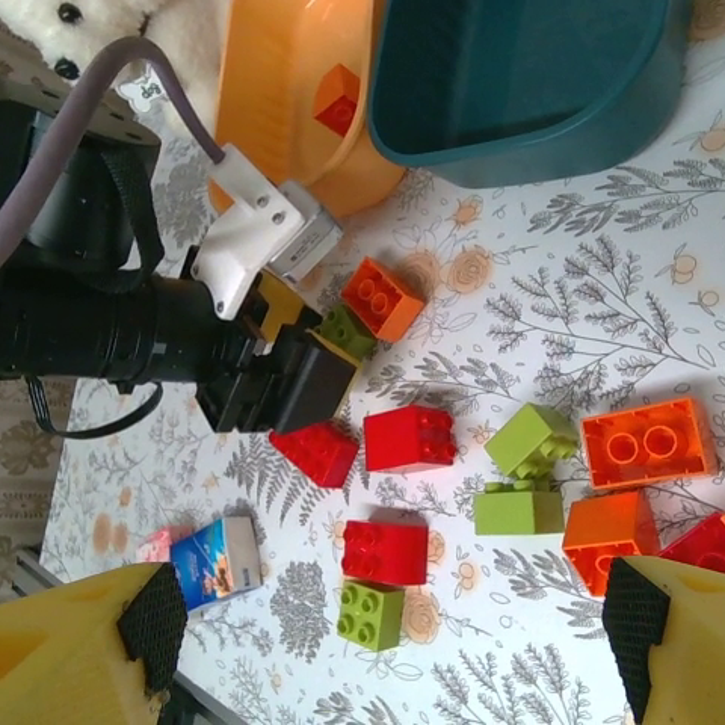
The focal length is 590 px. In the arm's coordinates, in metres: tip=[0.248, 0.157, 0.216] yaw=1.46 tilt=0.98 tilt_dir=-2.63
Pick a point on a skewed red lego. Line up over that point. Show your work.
Skewed red lego: pixel (317, 449)
Where the gripper would land: (703, 556)
Offset right in the picture ≈ -0.216 m
Offset up in the picture ≈ 0.067 m
Picture right, in the arm's axes = (cos(yaw), sin(yaw)) = (cos(1.46), sin(1.46)) = (0.111, 0.994)
Picture up, in the arm's axes = (-sin(yaw), cos(yaw)) = (-0.994, 0.111)
Move = offset right * picture right + offset up * picture up = -0.216 * (0.111, 0.994) + 0.067 * (-0.994, 0.111) = (-0.091, -0.207) m
Goal = tip + move = (0.248, 0.157) + (-0.091, -0.207) = (0.157, -0.050) m
Length of the move = sqrt((-0.091)^2 + (-0.207)^2) = 0.226 m
Lined up to begin with (within 0.02 m)? 0.226 >= 0.02, so no
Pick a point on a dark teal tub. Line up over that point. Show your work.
Dark teal tub: pixel (496, 91)
Where the gripper would land: (703, 556)
Offset right in the picture ≈ -0.074 m
Offset up in the picture ≈ 0.269 m
Picture right, in the arm's axes = (cos(yaw), sin(yaw)) = (cos(1.46), sin(1.46)) = (0.111, 0.994)
Picture up, in the arm's axes = (-sin(yaw), cos(yaw)) = (-0.994, 0.111)
Move = offset right * picture right + offset up * picture up = -0.074 * (0.111, 0.994) + 0.269 * (-0.994, 0.111) = (-0.276, -0.044) m
Goal = tip + move = (0.248, 0.157) + (-0.276, -0.044) = (-0.028, 0.113) m
Length of the move = sqrt((-0.276)^2 + (-0.044)^2) = 0.279 m
Lined up to begin with (within 0.02 m)? 0.279 >= 0.02, so no
